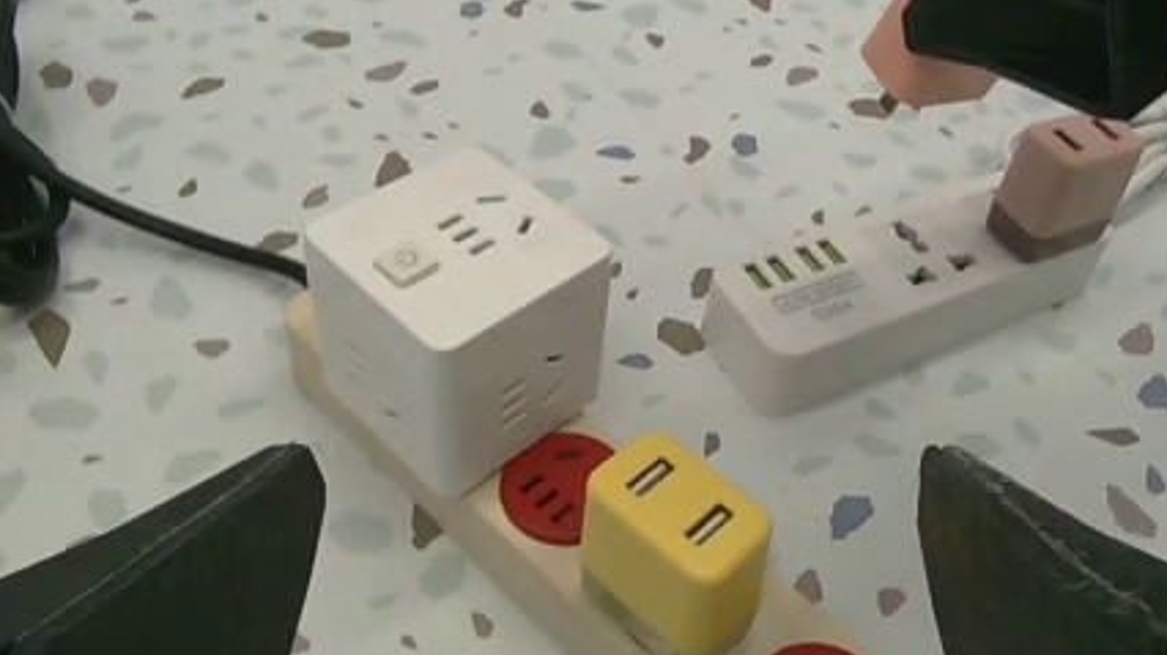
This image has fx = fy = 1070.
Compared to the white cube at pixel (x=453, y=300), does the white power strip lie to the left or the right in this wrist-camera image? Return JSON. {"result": "right"}
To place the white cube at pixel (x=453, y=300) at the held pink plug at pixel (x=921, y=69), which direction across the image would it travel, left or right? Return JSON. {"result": "right"}
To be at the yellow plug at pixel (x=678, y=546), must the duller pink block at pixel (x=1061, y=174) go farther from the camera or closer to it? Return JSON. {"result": "closer"}
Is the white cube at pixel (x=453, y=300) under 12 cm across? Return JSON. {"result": true}
